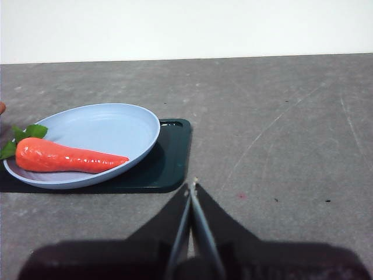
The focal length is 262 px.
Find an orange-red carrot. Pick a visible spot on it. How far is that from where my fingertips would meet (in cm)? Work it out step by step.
Where the fingertips would meet: at (193, 202), depth: about 12.3 cm
Orange-red carrot: at (67, 161), depth: about 30.7 cm
Forward = object depth - fingertip depth = 30.7 - 12.3 = 18.4 cm
Right of the fingertips: about -14.5 cm
Down from the fingertips: about -0.3 cm
Straight-line distance = sqrt(forward^2 + right^2 + down^2) = sqrt(18.4^2 + (-14.5)^2 + (-0.3)^2) = 23.4 cm
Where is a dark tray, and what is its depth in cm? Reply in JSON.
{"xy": [169, 158], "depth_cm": 34.4}
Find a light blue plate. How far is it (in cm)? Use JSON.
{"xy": [111, 125], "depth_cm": 41.5}
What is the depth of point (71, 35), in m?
0.73
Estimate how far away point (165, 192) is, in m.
0.30
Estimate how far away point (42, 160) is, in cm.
30.7
